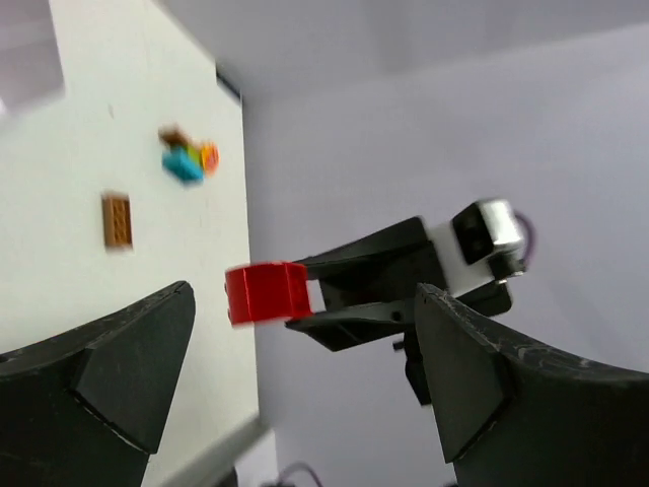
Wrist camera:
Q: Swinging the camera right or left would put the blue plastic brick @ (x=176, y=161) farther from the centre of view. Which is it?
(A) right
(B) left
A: (A)
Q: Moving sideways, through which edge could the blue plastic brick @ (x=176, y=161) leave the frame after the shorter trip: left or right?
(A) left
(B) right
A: (A)
